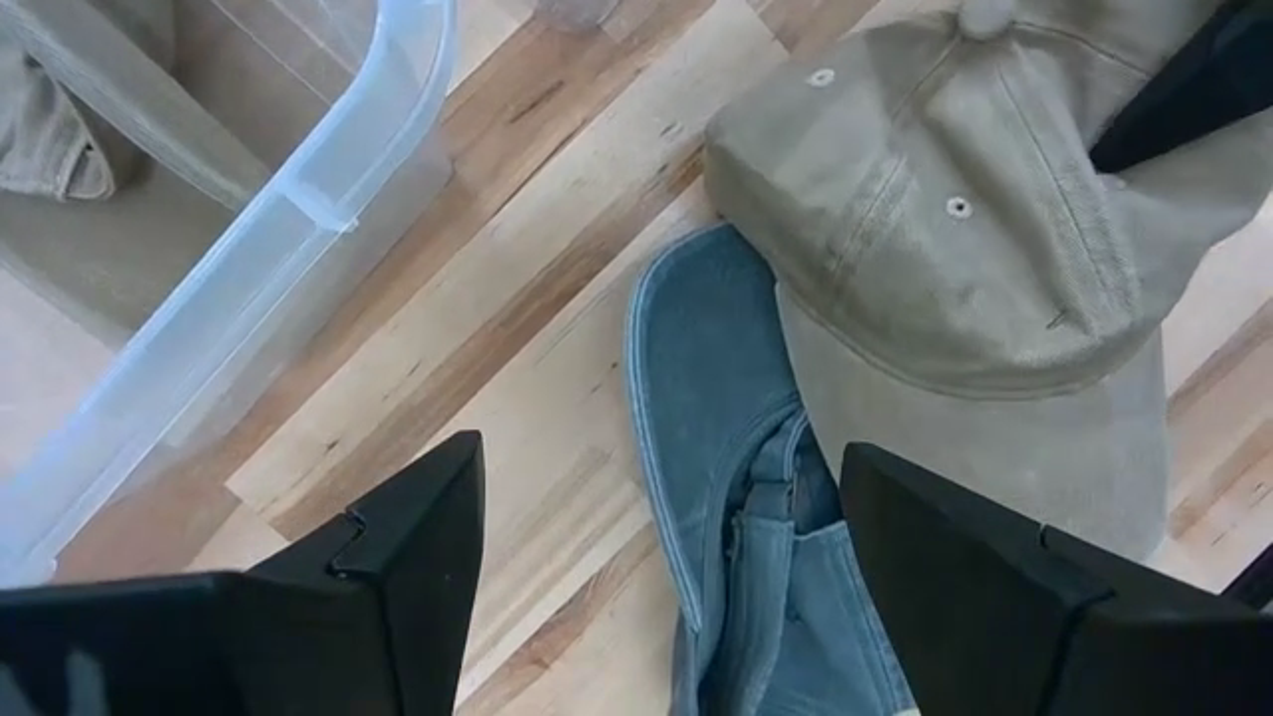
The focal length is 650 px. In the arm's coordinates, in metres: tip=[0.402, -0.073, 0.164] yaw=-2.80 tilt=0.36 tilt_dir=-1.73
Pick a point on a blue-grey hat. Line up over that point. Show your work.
Blue-grey hat: at (746, 500)
Spot straight below the gripper: (600, 396)
Gap right in the picture ~ 0.056 m
Gap up in the picture ~ -0.041 m
Picture right, in the arm's axes = (cos(yaw), sin(yaw)) = (cos(-2.80), sin(-2.80)) = (-0.942, -0.335)
Picture up, in the arm's axes = (-sin(yaw), cos(yaw)) = (0.335, -0.942)
Move = gap right * picture right + gap up * picture up = 0.056 * (-0.942, -0.335) + (-0.041) * (0.335, -0.942) = (-0.066, 0.020) m
New position = tip + move = (0.402, -0.073) + (-0.066, 0.020) = (0.336, -0.053) m
Length of the move = sqrt((-0.066)**2 + 0.020**2) = 0.069 m
Already lined up (within 0.02 m)? 0.069 >= 0.02, so no
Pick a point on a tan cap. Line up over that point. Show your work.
Tan cap: at (955, 239)
Spot straight below the gripper: (600, 396)
Gap right in the picture ~ 0.093 m
Gap up in the picture ~ 0.052 m
Picture right, in the arm's axes = (cos(yaw), sin(yaw)) = (cos(-2.80), sin(-2.80)) = (-0.942, -0.335)
Picture up, in the arm's axes = (-sin(yaw), cos(yaw)) = (0.335, -0.942)
Move = gap right * picture right + gap up * picture up = 0.093 * (-0.942, -0.335) + 0.052 * (0.335, -0.942) = (-0.070, -0.080) m
New position = tip + move = (0.402, -0.073) + (-0.070, -0.080) = (0.332, -0.153) m
Length of the move = sqrt((-0.070)**2 + (-0.080)**2) = 0.106 m
Already lined up (within 0.02 m)? 0.106 >= 0.02, so no
